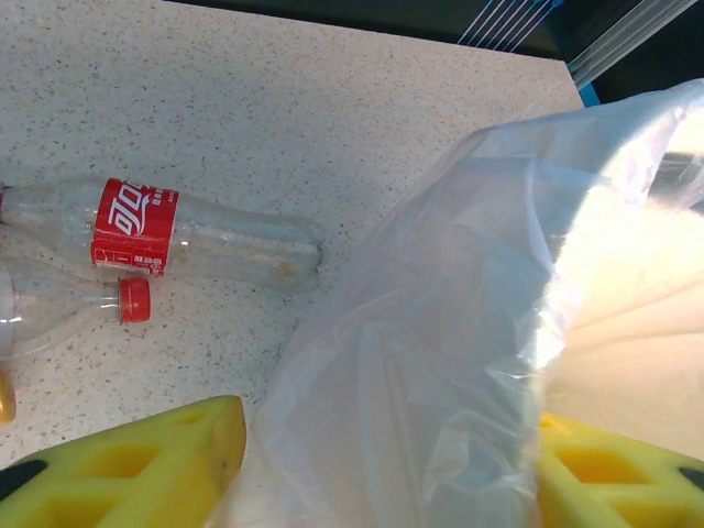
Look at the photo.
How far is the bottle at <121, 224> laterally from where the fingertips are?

15.3 cm to the left

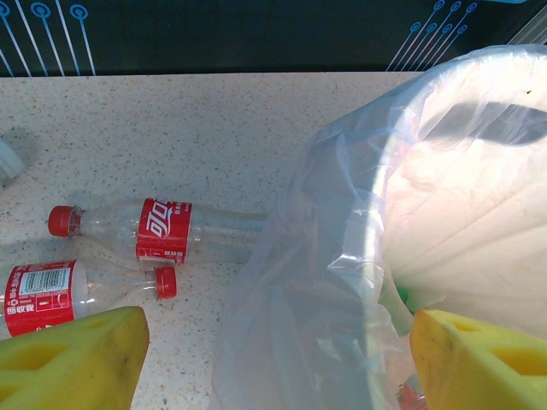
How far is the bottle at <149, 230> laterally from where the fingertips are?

12.0 cm to the left

